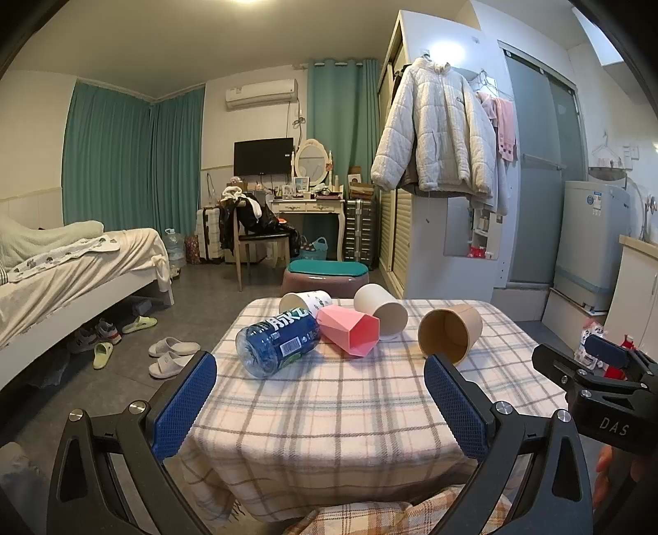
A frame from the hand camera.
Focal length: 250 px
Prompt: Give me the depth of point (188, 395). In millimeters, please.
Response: roughly 79 mm

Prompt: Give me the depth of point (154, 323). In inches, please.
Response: roughly 54.7 in

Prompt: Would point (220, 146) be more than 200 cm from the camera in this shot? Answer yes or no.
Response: yes

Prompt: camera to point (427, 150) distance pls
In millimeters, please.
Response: roughly 955 mm

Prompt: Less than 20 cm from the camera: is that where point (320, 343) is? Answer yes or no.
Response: no

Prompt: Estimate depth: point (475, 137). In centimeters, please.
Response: roughly 89.7 cm

